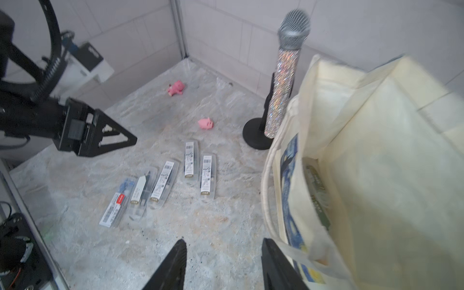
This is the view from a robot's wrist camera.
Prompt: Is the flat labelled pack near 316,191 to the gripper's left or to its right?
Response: That's right.

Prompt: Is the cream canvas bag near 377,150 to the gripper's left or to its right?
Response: That's right.

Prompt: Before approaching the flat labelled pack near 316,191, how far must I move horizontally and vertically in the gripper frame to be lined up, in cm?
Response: Move 23.1 centimetres to the right and 17.6 centimetres down.

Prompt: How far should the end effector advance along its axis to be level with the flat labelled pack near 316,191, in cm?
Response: Still 26.9 centimetres.

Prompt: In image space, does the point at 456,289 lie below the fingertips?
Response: Yes.

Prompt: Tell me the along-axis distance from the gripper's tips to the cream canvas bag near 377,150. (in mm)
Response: The cream canvas bag near 377,150: 196 millimetres.

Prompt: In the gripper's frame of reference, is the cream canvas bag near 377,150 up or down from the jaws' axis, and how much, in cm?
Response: The gripper's vertical error to the cream canvas bag near 377,150, expressed in its own frame, is 3.5 centimetres down.

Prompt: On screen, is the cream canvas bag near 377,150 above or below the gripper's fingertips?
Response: The cream canvas bag near 377,150 appears above the gripper's fingertips in the image.

